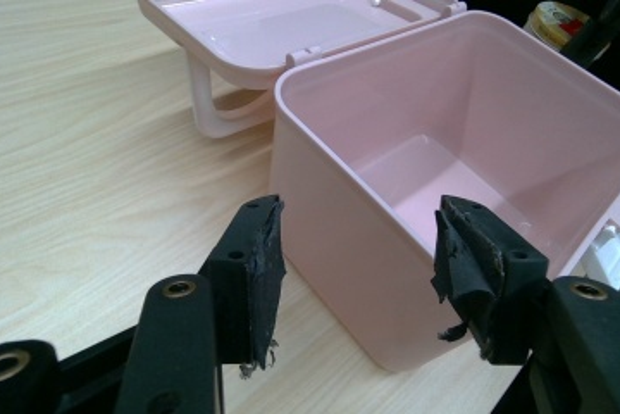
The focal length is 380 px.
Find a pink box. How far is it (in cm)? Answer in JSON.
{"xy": [448, 109], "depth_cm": 34.8}
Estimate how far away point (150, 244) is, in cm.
25.8
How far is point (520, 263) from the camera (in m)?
0.073
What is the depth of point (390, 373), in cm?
24.1
